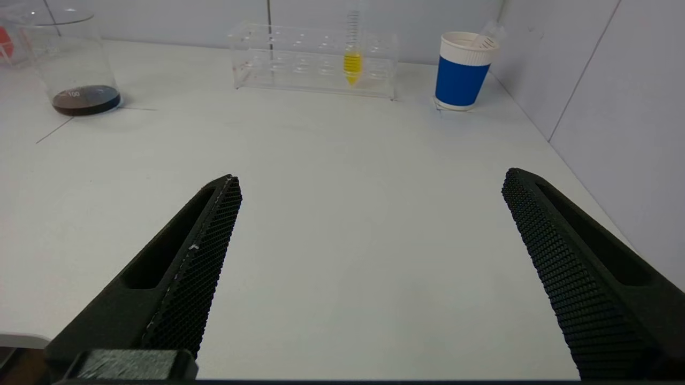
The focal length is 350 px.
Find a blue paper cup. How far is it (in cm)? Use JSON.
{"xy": [464, 59], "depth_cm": 45.0}
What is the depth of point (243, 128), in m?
0.421
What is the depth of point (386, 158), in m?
0.391
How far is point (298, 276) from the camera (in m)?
0.258
